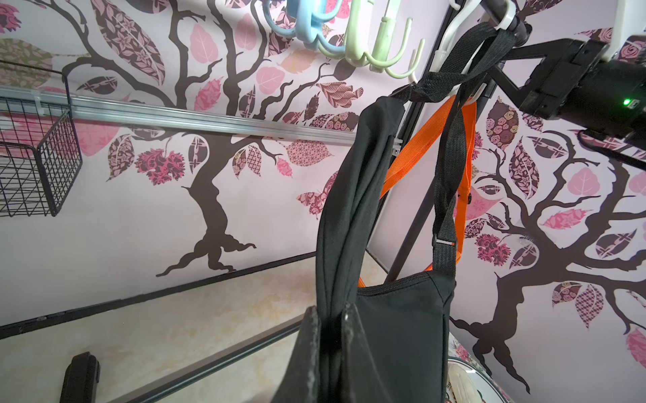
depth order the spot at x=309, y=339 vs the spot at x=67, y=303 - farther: the spot at x=67, y=303
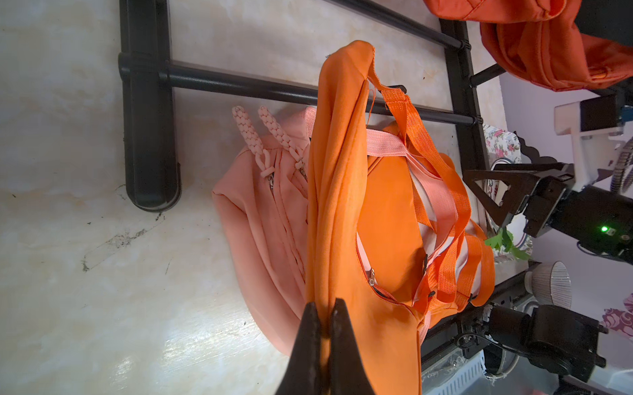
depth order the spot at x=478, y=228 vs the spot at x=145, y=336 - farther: the spot at x=478, y=228
